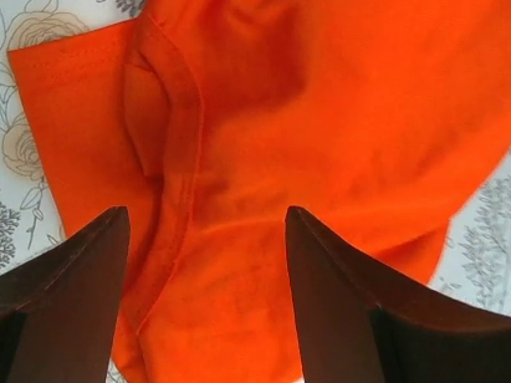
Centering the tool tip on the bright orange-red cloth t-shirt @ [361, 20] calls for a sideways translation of 6.2 cm right.
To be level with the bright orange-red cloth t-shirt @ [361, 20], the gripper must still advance 8.9 cm.
